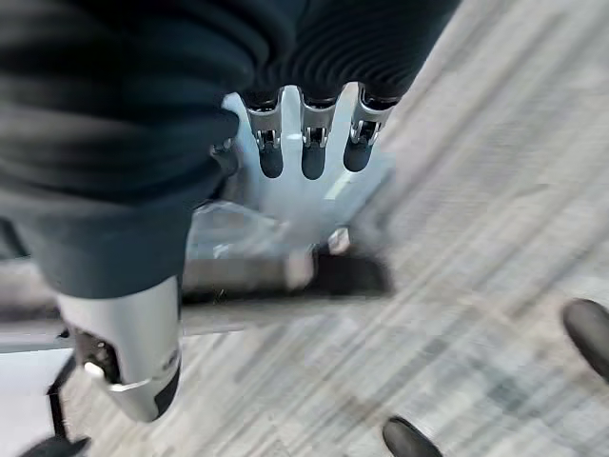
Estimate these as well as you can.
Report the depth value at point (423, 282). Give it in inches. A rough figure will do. 23 in.
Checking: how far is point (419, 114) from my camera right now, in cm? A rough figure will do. 64 cm.
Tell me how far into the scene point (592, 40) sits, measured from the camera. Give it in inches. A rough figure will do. 20 in.
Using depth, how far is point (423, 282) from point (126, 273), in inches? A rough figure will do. 24 in.
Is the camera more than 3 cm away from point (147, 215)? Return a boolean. True
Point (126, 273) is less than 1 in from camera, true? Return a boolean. False
